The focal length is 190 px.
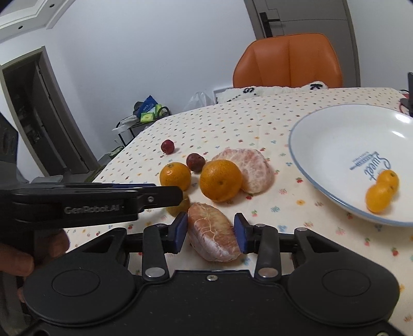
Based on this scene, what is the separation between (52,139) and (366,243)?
356.2cm

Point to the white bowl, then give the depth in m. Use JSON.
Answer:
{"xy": [336, 145], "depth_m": 0.202}

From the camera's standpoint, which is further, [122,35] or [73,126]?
[73,126]

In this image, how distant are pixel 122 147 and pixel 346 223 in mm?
2270

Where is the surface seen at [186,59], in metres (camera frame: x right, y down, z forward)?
(-0.234, -1.017, 1.540)

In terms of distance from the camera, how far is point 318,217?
0.476ft

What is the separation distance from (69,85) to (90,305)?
9.708ft

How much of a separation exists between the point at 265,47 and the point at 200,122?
0.561m

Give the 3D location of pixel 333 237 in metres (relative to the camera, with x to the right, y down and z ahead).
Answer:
(0.097, 0.053, 0.125)

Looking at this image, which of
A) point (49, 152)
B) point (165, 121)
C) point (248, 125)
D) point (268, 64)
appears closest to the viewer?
point (248, 125)

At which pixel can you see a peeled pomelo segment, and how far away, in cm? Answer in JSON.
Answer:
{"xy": [213, 232], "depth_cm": 12.1}

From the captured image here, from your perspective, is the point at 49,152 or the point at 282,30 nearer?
the point at 282,30

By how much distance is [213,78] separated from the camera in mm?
1610

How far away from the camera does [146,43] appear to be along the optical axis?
1.493m

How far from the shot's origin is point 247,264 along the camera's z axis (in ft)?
0.441

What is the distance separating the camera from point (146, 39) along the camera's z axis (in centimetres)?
146.6

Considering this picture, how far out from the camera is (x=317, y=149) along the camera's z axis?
19.8cm

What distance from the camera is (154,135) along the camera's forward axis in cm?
45.0

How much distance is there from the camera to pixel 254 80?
0.751 metres
